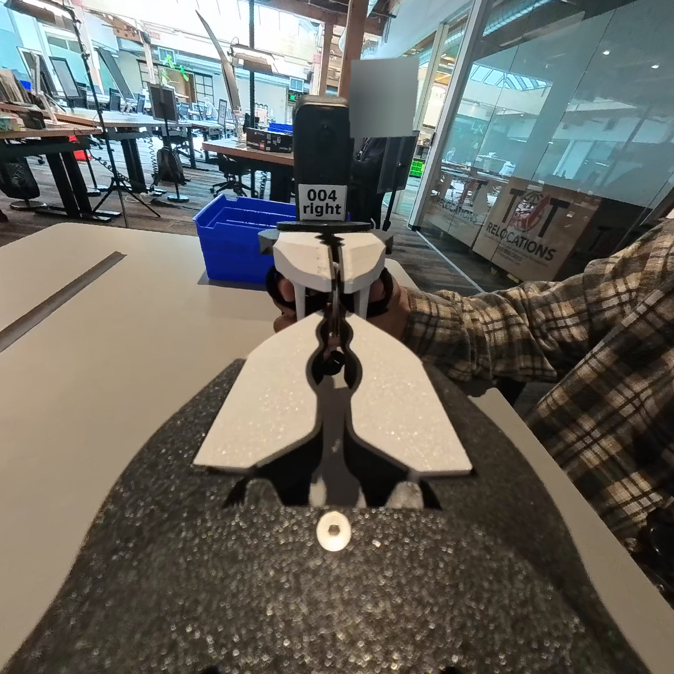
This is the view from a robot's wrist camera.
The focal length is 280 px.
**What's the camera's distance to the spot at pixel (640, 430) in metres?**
0.30 m.

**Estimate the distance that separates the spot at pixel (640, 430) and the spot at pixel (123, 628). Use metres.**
0.44 m.

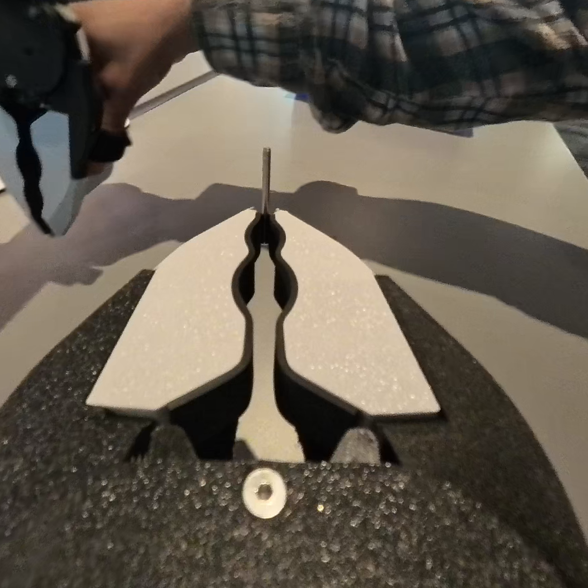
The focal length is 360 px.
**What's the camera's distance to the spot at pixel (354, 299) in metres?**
0.09 m.

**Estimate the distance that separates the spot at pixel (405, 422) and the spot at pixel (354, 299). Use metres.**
0.03 m.

